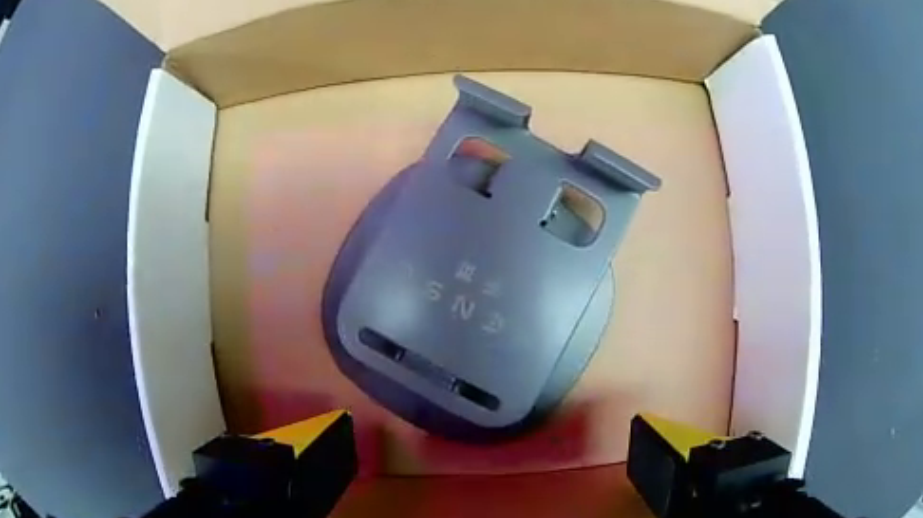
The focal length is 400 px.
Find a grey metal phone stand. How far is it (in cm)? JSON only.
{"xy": [473, 295], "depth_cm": 10.0}
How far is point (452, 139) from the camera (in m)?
0.101
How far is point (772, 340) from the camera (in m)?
0.099
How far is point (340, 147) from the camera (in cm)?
11.8
